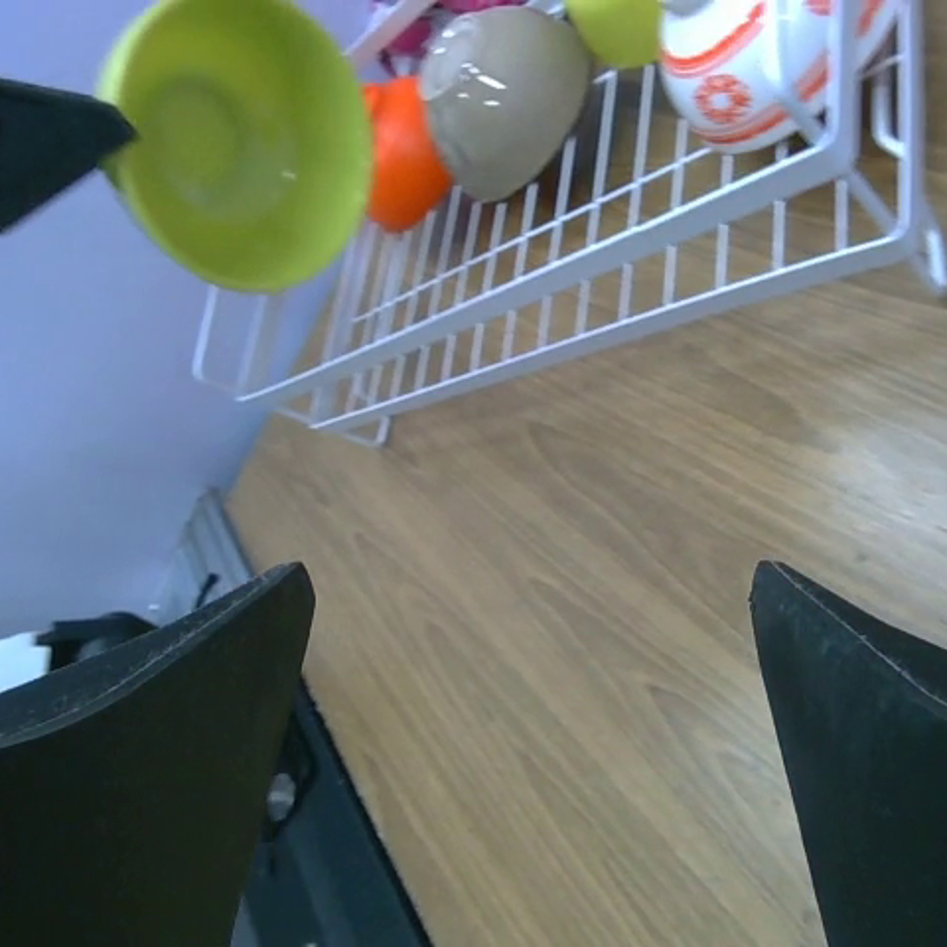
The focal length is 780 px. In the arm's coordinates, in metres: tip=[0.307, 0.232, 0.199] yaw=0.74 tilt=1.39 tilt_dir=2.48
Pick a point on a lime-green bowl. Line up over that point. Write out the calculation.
Lime-green bowl: pixel (245, 172)
Where the gripper would land: (900, 696)
Error right in the image ≈ -0.157 m
Error up in the image ≈ 0.214 m
Image right, in the arm's axes = (cos(yaw), sin(yaw)) = (cos(0.74), sin(0.74)) = (0.738, 0.674)
Image up, in the arm's axes = (-sin(yaw), cos(yaw)) = (-0.674, 0.738)
Move = error right * image right + error up * image up = -0.157 * (0.738, 0.674) + 0.214 * (-0.674, 0.738) = (-0.260, 0.052) m
New position = tip + move = (0.307, 0.232) + (-0.260, 0.052) = (0.047, 0.284) m
Length of the move = sqrt((-0.260)^2 + 0.052^2) = 0.265 m
Lined up already (within 0.02 m)? 0.265 >= 0.02, so no
